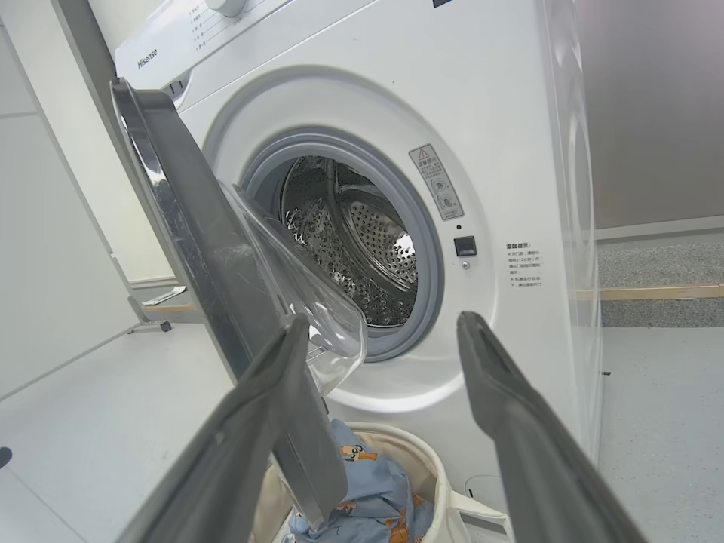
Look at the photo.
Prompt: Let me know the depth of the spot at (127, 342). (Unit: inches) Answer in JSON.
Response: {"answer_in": 84.4}

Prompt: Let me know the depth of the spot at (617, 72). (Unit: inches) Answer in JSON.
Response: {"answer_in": 37.7}

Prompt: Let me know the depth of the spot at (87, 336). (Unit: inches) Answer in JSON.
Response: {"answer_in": 78.4}

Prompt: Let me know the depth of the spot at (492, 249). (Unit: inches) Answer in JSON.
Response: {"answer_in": 15.7}

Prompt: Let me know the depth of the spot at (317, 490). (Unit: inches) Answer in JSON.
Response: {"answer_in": 10.1}

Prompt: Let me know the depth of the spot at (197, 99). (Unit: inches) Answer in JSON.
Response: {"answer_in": 20.4}

